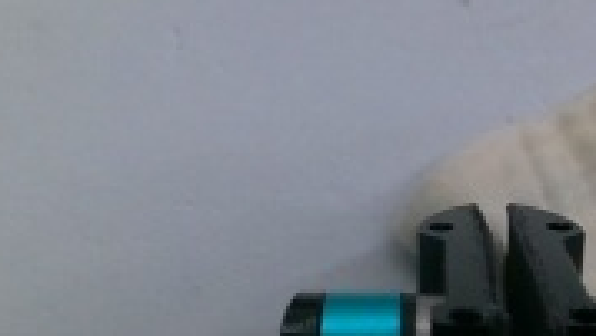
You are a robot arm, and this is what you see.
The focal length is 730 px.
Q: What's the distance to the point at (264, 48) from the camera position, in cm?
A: Its depth is about 13.9 centimeters.
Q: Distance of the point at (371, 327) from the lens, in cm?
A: It's roughly 7.9 centimeters from the lens.
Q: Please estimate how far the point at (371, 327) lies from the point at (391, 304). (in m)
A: I get 0.004 meters.
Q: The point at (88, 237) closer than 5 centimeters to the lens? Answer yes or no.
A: No.
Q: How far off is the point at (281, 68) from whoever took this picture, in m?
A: That's 0.137 meters.
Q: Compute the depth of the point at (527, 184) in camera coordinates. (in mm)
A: Depth: 118 millimeters.
